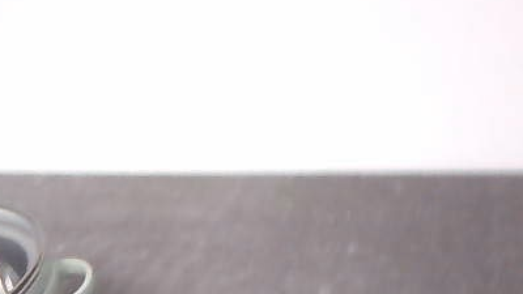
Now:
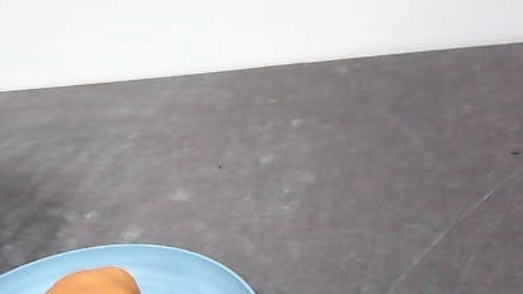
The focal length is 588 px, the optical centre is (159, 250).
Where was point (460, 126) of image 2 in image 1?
[506, 276]
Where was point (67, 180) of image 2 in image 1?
[142, 293]
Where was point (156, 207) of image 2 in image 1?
out of view
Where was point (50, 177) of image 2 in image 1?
[127, 286]
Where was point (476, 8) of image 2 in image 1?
out of view
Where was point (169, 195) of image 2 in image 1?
out of view
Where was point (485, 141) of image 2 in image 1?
out of view
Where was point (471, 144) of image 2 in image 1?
out of view
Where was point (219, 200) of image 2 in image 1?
out of view
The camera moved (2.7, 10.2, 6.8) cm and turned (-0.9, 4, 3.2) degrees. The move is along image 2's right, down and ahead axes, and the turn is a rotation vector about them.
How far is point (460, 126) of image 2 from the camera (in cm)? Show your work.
In image 1: (506, 276)
Lens distortion: small
With the camera's turn undone = (506, 276) rotated by (0.9, -4, -3.2) degrees = (453, 248)
Disparity in y = 248 − 126 = 122 px
Pixels from centre = 248 − 250 = -2 px
Depth = (focal length × move down − pixels from centre × move ahead) / disparity = (588 × 10.2 − (-2) × 6.8) / 122 = (5997.6 − (-13.6)) / 122 = 6011.2 / 122 = 49.3 cm
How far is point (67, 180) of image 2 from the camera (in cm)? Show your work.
In image 1: (142, 293)
Lens distortion: small
With the camera's turn undone = (142, 293) rotated by (0.9, -4, -3.2) degrees = (103, 286)
Disparity in y = 286 − 180 = 106 px
Pixels from centre = 286 − 250 = 36 px
Depth = (focal length × move down − pixels from centre × move ahead) / disparity = (588 × 10.2 − 36 × 6.8) / 106 = (5997.6 − 244.8) / 106 = 5752.8 / 106 = 54.3 cm
